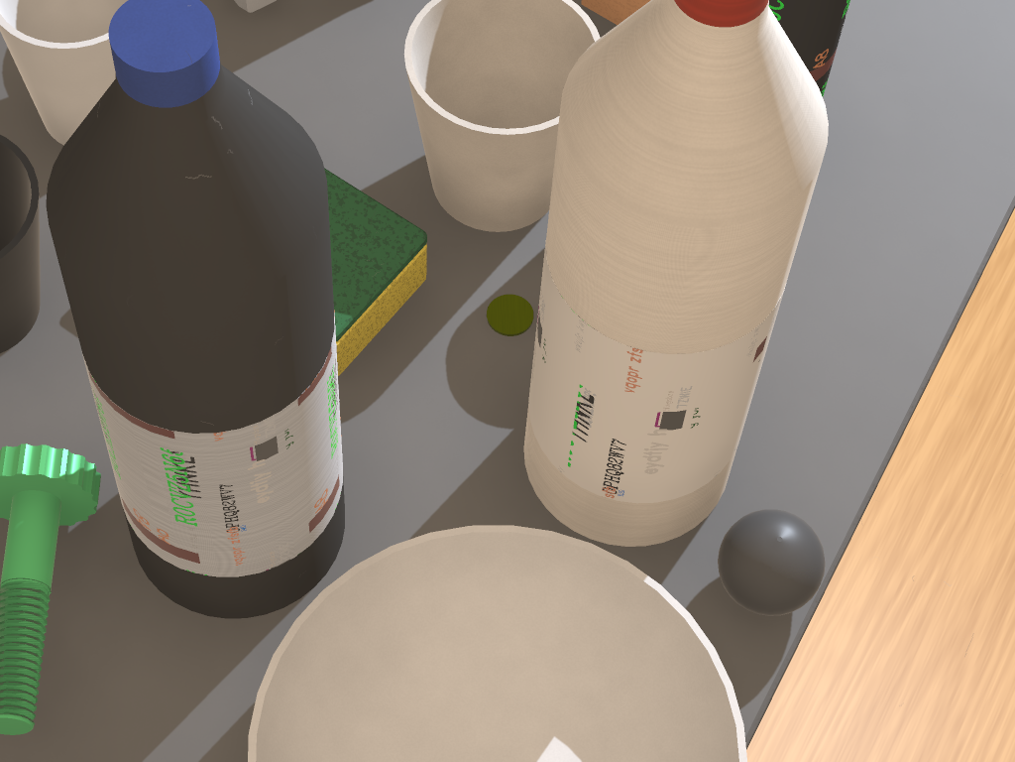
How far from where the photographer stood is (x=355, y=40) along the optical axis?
38.40 inches

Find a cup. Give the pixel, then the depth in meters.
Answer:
(493, 87), 0.929 meters

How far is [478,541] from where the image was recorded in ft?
2.631

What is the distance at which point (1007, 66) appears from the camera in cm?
98.5

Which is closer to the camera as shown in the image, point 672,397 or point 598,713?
point 672,397

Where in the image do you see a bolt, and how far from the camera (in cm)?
[35,520], 80.5 cm

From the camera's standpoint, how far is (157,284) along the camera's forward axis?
2.027 ft

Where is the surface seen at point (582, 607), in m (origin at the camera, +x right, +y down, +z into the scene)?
(0.030, 0.089, 0.808)

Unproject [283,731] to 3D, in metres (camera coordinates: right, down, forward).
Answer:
(-0.084, 0.132, 0.770)

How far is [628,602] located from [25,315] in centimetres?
28.6

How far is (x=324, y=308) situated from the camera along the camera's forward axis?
0.680m

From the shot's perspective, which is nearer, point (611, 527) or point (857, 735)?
point (611, 527)

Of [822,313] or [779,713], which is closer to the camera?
[822,313]

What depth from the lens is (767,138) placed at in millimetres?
637

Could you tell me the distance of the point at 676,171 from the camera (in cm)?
63.7

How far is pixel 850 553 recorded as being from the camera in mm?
1850

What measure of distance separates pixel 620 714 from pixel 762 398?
163mm

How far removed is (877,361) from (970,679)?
966 millimetres

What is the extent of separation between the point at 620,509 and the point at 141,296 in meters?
0.264
